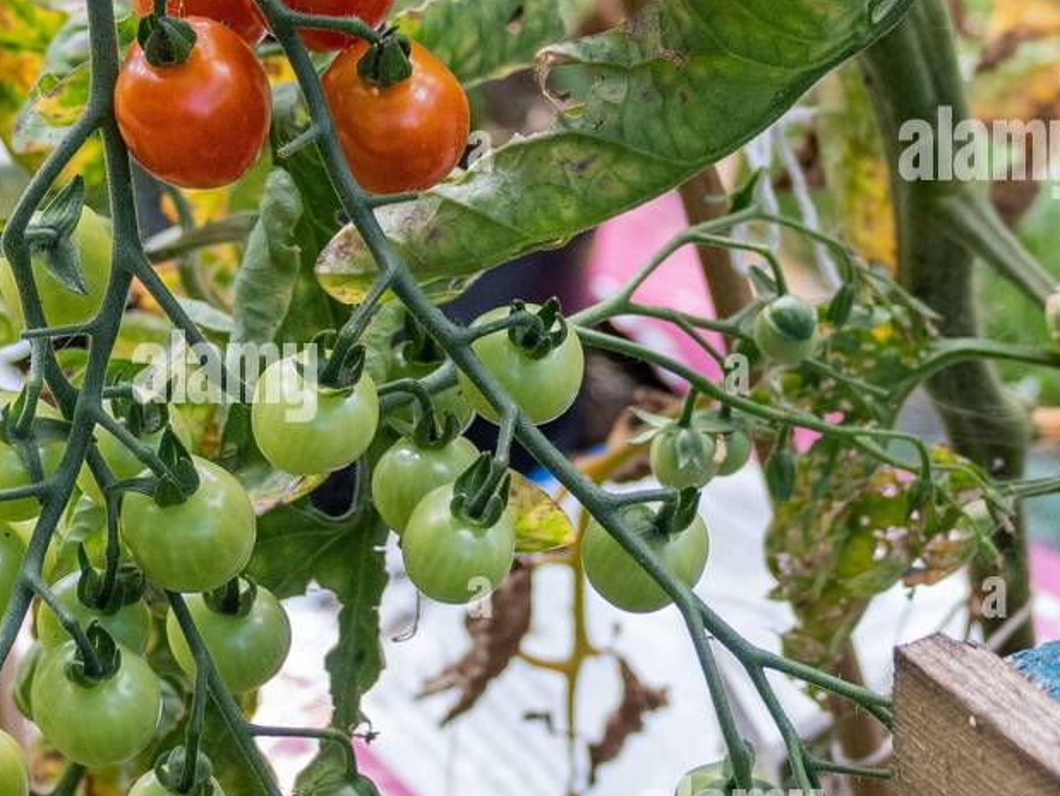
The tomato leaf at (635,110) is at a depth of 59.7 centimeters.
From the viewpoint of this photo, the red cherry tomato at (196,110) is 55.3 centimeters away.
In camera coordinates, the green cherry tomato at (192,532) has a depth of 56.1 centimeters.
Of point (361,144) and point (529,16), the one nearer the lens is point (361,144).
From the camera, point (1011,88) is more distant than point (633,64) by 26.7 centimeters.
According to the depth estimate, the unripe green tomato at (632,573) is 60.6 centimeters from the camera.
